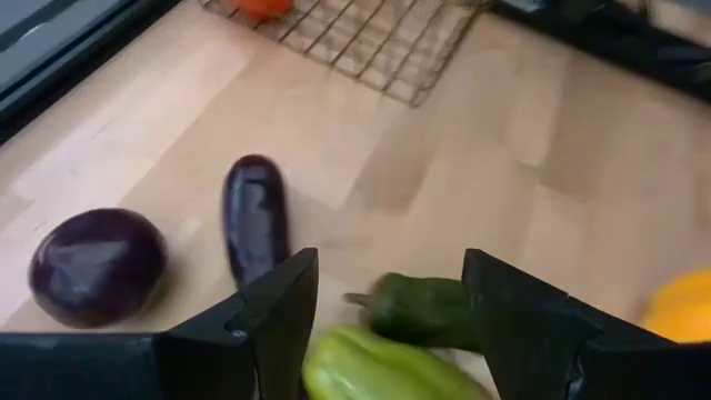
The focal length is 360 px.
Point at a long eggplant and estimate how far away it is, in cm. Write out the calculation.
Pixel: (254, 213)
Endpoints: (224, 223), (287, 218)
Apparent size = sqrt((287 - 224)**2 + (223 - 218)**2) = 63 px
Real size ~ 3.9 cm
Distance = focal length * real size / apparent size = 360 * 3.9 / 63 = 22.3 cm
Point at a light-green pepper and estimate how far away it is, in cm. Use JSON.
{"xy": [372, 372], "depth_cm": 18.8}
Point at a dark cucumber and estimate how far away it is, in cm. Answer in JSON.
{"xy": [420, 309], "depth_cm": 22.0}
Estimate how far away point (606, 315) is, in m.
0.07
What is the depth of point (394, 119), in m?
0.32
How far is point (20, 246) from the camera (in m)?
0.23
